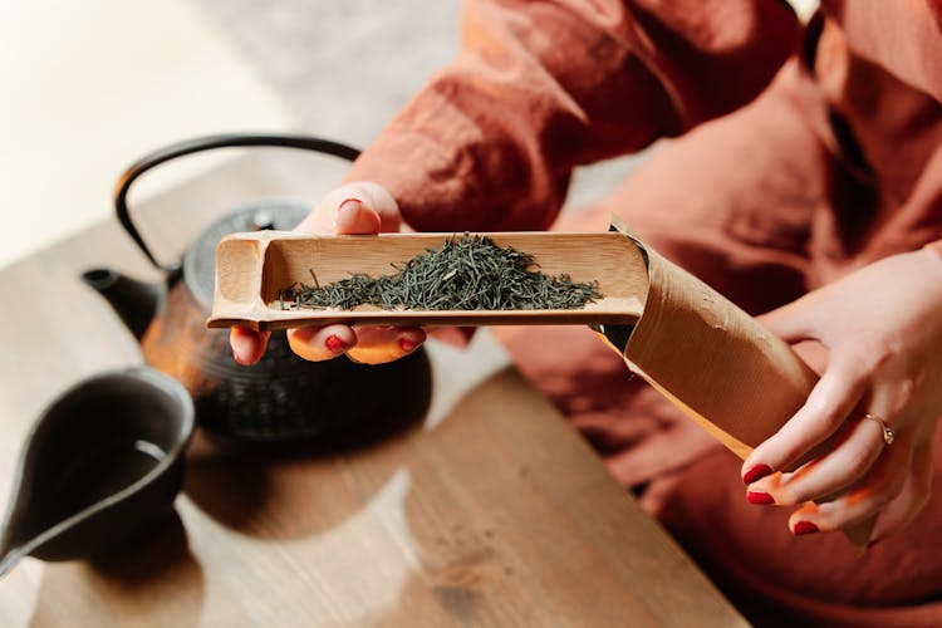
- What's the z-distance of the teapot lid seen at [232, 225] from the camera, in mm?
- 654 mm
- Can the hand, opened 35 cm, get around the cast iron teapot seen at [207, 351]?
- yes
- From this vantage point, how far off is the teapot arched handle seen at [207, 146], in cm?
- 62.9 cm
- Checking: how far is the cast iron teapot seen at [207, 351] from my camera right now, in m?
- 0.642 m
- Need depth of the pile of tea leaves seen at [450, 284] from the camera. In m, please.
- 0.564 m
